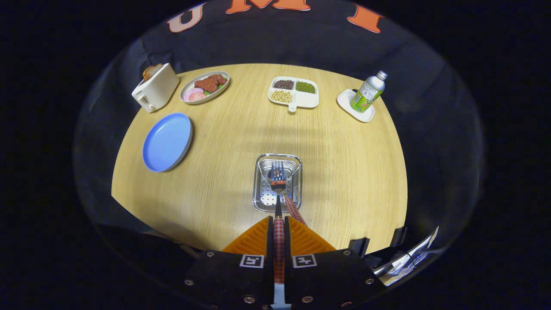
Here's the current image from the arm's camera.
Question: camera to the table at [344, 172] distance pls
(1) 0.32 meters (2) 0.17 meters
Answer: (1) 0.32 meters

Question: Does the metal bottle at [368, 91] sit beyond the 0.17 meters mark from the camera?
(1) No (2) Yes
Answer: (2) Yes

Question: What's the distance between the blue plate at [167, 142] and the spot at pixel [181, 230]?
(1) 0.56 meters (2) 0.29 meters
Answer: (2) 0.29 meters

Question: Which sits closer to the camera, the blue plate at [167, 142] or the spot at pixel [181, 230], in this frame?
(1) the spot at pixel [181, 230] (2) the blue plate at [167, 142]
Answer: (1) the spot at pixel [181, 230]

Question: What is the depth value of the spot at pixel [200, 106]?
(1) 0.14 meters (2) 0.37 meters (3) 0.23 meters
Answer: (2) 0.37 meters

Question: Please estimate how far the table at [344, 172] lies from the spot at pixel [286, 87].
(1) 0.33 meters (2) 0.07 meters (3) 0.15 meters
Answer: (1) 0.33 meters

